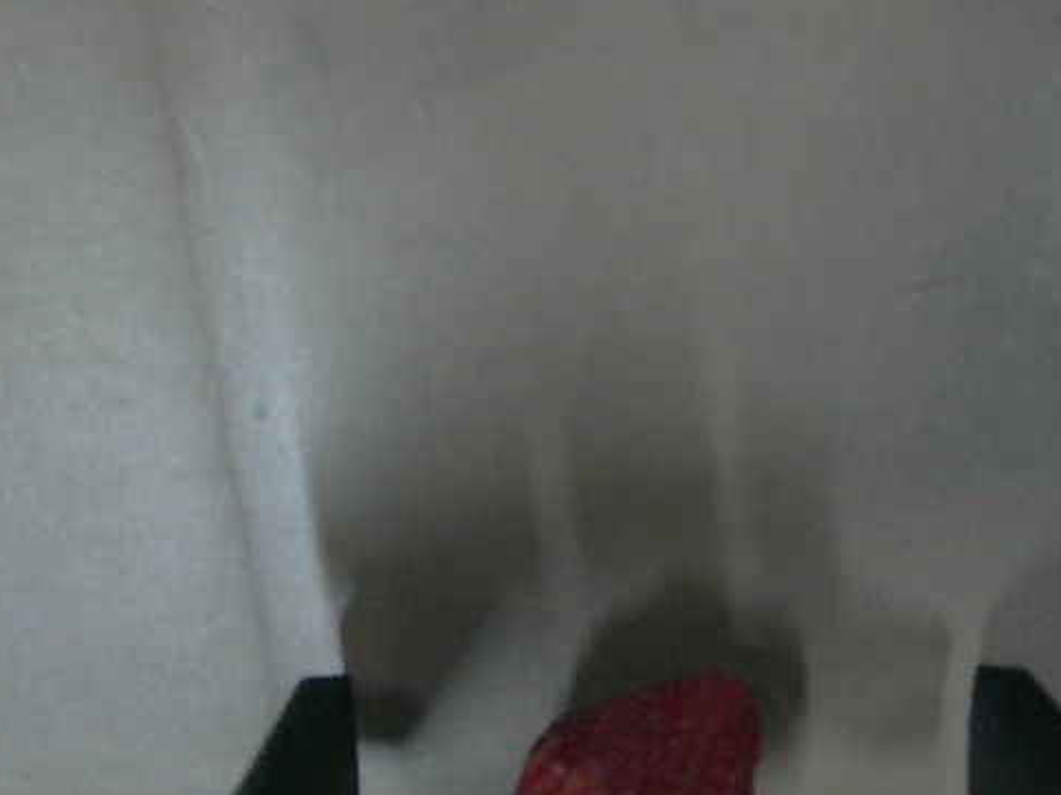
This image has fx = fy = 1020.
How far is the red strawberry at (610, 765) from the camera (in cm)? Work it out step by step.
True size ≈ 2.9 cm
Endpoints: (527, 765), (753, 765)
Apparent size = 753 − 527 = 226 px
Distance = focal length × true size ÷ apparent size = 1020 × 2.9 ÷ 226 = 13.1 cm
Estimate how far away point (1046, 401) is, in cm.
13.3
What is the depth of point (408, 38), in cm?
12.3
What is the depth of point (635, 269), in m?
0.129
